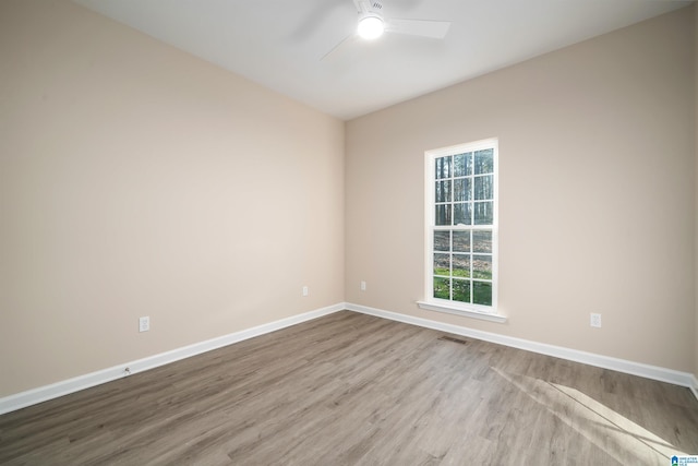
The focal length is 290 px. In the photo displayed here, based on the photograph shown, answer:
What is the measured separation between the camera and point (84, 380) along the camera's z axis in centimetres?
224

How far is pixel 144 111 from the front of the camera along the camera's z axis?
2562mm

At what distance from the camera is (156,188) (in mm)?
2637

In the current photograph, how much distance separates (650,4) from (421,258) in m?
2.92

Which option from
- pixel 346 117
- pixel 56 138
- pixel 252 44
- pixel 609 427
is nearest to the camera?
pixel 609 427

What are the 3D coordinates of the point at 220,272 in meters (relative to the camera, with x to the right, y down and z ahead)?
(-1.35, 0.42, 3.10)

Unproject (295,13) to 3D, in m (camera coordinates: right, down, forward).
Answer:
(-0.43, -1.73, 2.32)

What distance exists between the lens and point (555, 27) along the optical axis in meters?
2.47

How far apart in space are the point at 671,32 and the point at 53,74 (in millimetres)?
4691

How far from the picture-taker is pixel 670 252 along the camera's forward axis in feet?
7.59

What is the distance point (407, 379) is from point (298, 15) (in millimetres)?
3060

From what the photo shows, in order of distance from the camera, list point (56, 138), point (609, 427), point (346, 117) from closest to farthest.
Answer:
1. point (609, 427)
2. point (56, 138)
3. point (346, 117)

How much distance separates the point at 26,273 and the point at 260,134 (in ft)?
7.70

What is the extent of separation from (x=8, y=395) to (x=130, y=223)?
4.42ft

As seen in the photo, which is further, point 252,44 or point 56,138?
point 252,44

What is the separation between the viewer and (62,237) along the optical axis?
2168 millimetres

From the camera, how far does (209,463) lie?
1.52 meters

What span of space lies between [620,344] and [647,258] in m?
0.76

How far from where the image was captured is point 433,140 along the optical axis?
3.64m

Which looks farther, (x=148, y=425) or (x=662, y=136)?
(x=662, y=136)

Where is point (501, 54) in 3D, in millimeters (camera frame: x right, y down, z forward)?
(1474, -1732, 2838)

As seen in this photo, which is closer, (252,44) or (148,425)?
(148,425)

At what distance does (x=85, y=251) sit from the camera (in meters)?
2.27
